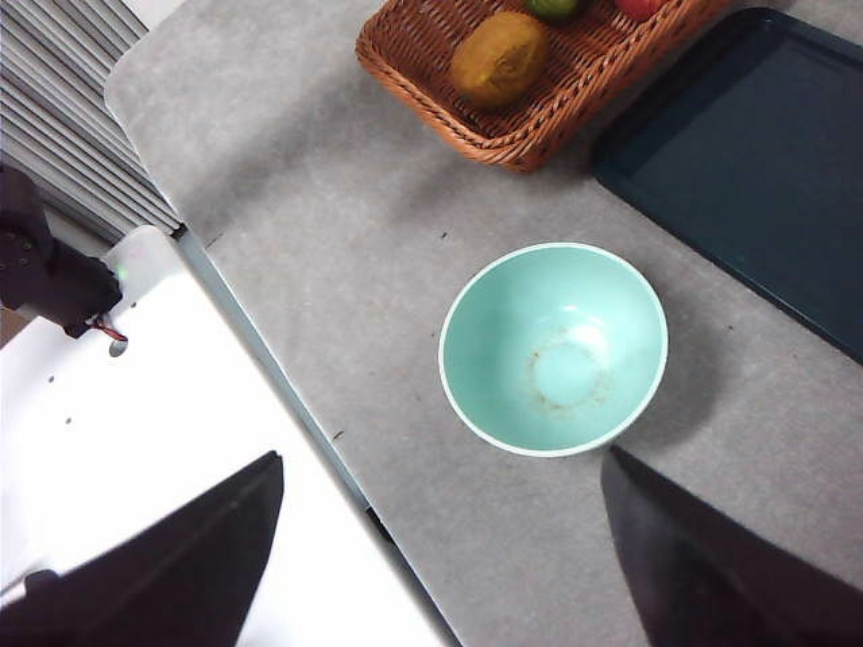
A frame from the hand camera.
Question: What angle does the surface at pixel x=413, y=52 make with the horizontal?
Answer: 59 deg

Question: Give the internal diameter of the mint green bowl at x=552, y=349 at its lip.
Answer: 112 mm

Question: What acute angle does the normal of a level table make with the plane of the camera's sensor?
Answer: 58 deg

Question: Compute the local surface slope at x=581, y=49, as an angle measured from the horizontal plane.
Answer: 5 deg

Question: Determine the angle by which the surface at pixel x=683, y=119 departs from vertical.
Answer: 88 deg

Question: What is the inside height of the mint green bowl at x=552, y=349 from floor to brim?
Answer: 49 mm

